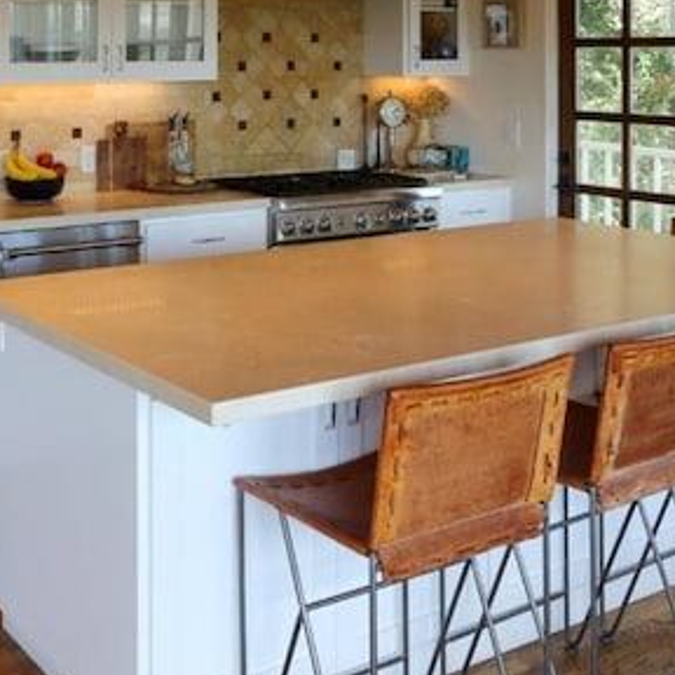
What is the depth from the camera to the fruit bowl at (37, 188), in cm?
488.3
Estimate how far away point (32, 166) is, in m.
4.910
